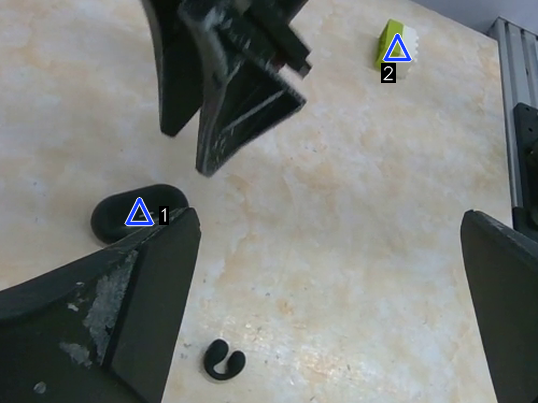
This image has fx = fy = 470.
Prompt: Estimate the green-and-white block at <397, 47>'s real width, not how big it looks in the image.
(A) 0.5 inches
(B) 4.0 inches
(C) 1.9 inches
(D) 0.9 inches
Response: C

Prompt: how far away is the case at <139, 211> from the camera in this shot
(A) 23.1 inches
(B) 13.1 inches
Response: B

